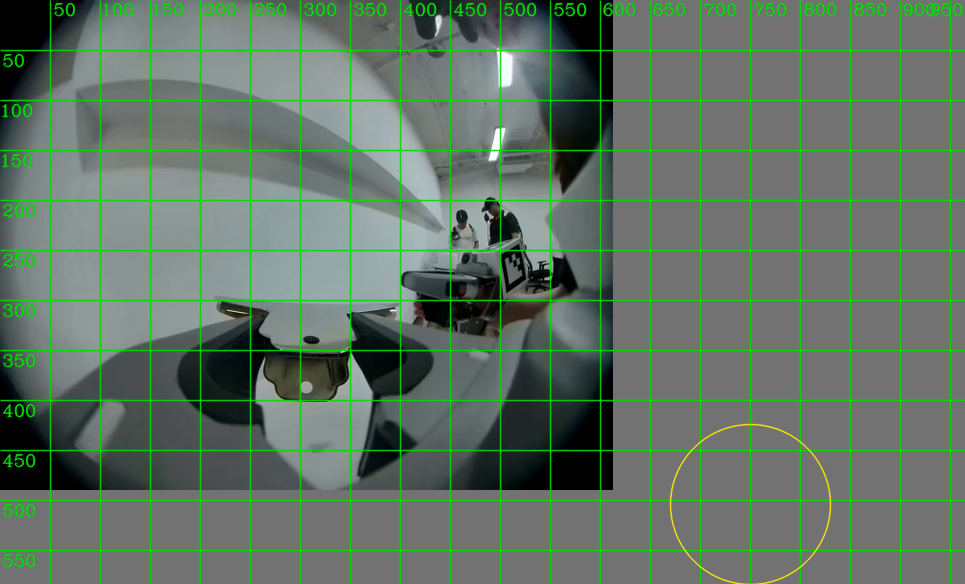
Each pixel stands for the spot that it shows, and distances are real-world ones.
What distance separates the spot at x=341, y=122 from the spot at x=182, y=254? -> ~62.1cm
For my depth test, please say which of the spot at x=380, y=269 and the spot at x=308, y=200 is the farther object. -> The spot at x=380, y=269
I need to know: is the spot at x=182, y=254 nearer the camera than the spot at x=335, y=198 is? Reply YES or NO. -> YES
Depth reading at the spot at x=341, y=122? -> ~39.7cm
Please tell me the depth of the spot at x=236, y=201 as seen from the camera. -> ~37.3cm
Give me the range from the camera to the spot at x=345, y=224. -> ~63.5cm
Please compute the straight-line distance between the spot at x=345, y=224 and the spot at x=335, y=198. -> ~12.3cm
